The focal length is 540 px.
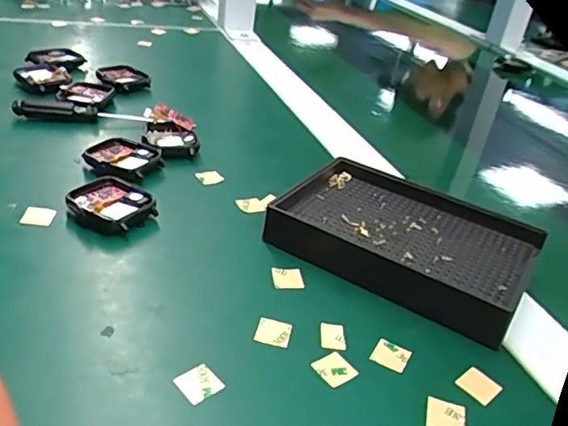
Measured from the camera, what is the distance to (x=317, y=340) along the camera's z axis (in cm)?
25.1

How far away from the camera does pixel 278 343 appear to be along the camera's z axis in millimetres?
245

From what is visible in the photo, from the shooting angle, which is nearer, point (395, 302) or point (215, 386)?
point (215, 386)

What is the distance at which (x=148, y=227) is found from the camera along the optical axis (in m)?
0.31

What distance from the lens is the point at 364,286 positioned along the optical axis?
0.933 ft

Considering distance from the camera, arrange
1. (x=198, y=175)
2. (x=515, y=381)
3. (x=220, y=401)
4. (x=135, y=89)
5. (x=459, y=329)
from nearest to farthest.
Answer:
(x=220, y=401) < (x=515, y=381) < (x=459, y=329) < (x=198, y=175) < (x=135, y=89)

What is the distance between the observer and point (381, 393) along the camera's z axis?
0.749 feet

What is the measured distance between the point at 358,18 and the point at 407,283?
1.19 m

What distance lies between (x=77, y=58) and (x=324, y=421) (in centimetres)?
43.5

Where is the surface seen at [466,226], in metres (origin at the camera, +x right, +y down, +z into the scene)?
(0.109, 0.008, 0.325)

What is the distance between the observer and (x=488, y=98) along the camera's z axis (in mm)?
976

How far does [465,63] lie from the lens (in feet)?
4.27

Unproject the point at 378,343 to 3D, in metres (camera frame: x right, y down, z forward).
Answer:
(0.044, 0.060, 0.251)

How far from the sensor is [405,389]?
0.759 ft

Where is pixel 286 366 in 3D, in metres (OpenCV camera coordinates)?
(0.001, 0.067, 0.237)

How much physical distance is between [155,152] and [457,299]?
0.22 meters

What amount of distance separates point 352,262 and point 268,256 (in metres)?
0.05

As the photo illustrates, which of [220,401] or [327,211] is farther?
[327,211]

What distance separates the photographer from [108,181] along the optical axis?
328mm

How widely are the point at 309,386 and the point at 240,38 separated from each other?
1.764 feet

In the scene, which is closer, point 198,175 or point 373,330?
point 373,330

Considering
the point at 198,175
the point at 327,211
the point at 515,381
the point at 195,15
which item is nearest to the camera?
the point at 515,381

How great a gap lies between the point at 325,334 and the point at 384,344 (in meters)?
0.03
